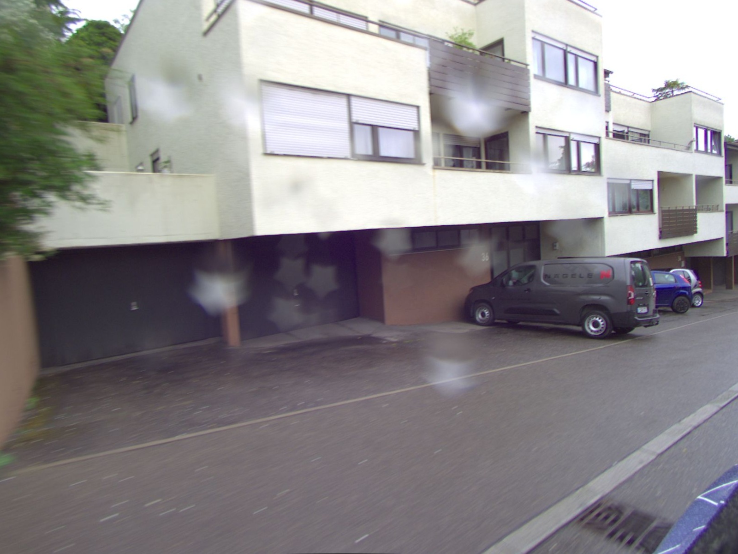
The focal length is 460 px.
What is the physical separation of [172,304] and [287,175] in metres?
3.93

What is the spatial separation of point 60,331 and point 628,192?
1893 centimetres

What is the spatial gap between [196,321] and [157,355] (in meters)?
1.28

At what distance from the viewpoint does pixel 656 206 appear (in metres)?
18.9

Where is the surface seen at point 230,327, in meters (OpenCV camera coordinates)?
(-2.93, 1.03, 9.53)

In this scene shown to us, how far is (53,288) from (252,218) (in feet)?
13.6

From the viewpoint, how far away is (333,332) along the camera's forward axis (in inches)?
445

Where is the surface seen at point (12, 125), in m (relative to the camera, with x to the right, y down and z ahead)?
(-3.46, -1.41, 4.26)

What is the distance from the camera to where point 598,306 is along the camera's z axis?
1096 centimetres

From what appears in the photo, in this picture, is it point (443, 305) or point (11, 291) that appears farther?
point (443, 305)

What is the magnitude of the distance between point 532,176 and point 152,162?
432 inches

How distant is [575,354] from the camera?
8188mm

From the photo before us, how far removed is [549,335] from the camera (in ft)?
37.0

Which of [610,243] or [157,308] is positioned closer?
[157,308]

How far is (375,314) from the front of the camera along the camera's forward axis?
41.4ft

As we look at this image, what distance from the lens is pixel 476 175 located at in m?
11.8

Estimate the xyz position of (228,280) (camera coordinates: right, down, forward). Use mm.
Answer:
(-2966, 84, 9476)

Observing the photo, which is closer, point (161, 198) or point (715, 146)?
point (161, 198)

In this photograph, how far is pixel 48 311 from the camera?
8370 mm

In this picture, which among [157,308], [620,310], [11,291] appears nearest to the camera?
[11,291]

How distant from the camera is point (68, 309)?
28.1ft

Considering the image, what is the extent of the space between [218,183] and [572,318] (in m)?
8.58

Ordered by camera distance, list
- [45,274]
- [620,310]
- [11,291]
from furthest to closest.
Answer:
[620,310]
[45,274]
[11,291]
